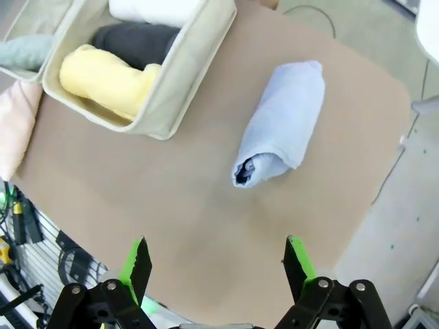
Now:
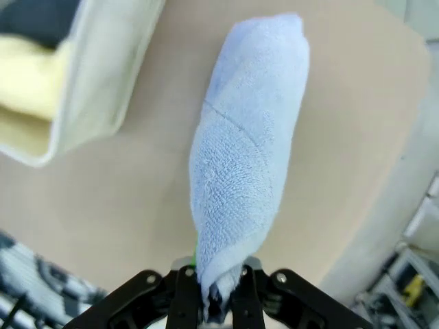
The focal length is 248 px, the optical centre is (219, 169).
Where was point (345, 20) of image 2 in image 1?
[340, 72]
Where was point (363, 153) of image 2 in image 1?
[356, 174]
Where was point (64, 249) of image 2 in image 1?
[98, 235]
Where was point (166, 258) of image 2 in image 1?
[188, 251]
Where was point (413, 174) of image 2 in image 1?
[428, 235]
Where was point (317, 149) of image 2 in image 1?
[317, 168]
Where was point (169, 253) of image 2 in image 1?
[191, 247]
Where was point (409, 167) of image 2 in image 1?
[424, 228]
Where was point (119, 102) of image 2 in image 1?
[176, 116]
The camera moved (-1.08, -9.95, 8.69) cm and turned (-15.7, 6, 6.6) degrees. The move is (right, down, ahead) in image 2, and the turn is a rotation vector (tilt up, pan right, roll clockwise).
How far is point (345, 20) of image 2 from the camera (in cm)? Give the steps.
Same point in image 1: (340, 72)
Lens distortion: too large to triangulate
Depth by eye: about 24.0 cm
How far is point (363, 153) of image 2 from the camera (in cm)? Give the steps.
Same point in image 1: (356, 174)
Lens distortion: too large to triangulate
Depth by eye: about 29.6 cm
